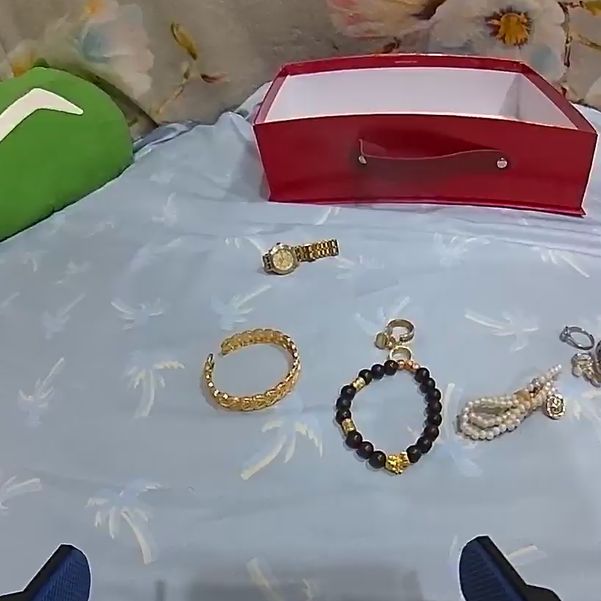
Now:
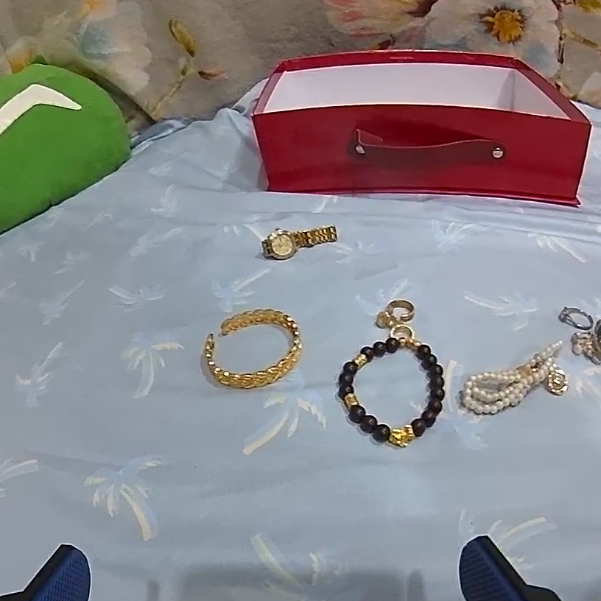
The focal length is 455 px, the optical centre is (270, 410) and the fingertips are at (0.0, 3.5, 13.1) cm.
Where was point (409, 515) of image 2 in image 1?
[402, 542]
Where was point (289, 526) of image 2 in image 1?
[284, 552]
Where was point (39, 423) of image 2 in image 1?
[41, 443]
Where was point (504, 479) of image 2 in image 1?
[497, 507]
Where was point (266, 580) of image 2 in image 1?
out of view
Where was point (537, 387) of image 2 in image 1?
[535, 412]
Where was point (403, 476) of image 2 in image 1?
[398, 503]
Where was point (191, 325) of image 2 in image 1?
[191, 344]
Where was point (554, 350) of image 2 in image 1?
[553, 374]
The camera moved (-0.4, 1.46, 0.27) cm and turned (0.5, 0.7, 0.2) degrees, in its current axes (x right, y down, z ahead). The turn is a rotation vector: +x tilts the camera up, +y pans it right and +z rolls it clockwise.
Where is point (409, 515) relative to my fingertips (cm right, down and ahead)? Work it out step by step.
Match in image 1: (402, 542)
Lens distortion: too large to triangulate
Depth by eye ≈ 18.6 cm
Right of the camera ≈ 6.0 cm
Down from the camera ≈ 4.5 cm
From the fingertips = (right, down, depth) - fingertips = (6.0, 4.5, 18.6) - (0.0, 3.5, 13.1) = (6.0, 1.0, 5.5) cm
Between the fingers? no
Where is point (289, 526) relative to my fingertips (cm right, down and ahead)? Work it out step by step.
Match in image 1: (284, 552)
Lens distortion: too large to triangulate
Depth by eye ≈ 19.2 cm
Right of the camera = (x - centre x) × depth / focal length = (289 - 270) × 19.2 / 455 = 0.8 cm
Down from the camera = (y - centre y) × depth / focal length = (526 - 410) × 19.2 / 455 = 4.9 cm
From the fingertips = (right, down, depth) - fingertips = (0.8, 4.9, 19.2) - (0.0, 3.5, 13.1) = (0.8, 1.4, 6.1) cm
Between the fingers? no
